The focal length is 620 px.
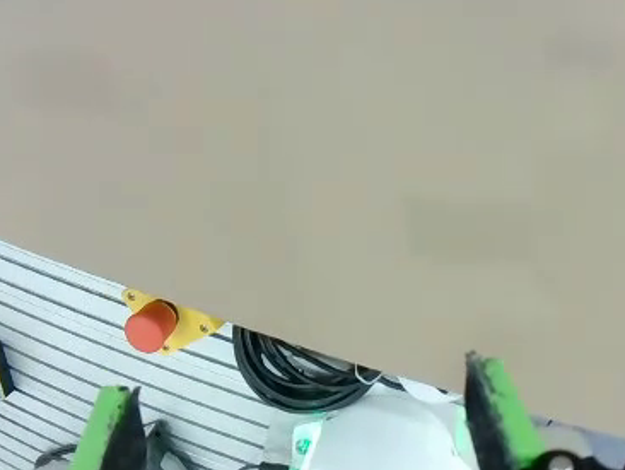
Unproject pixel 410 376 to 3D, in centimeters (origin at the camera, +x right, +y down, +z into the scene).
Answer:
(6.9, 9.9, 42.0)

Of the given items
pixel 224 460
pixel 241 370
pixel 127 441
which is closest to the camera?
pixel 127 441

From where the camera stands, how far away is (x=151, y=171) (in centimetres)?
41.1

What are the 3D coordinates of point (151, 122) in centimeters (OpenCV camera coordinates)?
(-10.8, -7.5, 39.9)

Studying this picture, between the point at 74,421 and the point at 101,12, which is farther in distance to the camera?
the point at 74,421

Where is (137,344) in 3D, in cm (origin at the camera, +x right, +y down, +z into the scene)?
(-14.9, 9.4, 50.6)

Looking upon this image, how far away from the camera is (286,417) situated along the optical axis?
0.608 meters

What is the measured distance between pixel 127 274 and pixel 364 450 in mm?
252

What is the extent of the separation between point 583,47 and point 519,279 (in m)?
0.151

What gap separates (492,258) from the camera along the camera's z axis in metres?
0.380

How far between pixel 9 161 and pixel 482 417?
419 mm

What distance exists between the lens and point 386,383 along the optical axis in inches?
21.87

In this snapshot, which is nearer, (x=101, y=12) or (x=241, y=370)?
(x=101, y=12)

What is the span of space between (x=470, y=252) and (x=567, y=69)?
12.9 cm

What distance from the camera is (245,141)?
0.389 metres

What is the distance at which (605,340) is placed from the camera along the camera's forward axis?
0.381 metres

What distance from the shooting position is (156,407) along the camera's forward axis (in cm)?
65.7

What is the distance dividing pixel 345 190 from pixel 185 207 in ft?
0.367

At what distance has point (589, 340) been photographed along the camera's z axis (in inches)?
15.12

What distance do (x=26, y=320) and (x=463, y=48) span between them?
57.0cm

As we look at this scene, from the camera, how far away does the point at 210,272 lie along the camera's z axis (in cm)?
42.7

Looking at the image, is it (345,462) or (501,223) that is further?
(345,462)

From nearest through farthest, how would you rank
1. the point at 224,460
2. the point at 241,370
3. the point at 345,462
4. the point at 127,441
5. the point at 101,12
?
1. the point at 127,441
2. the point at 101,12
3. the point at 345,462
4. the point at 241,370
5. the point at 224,460
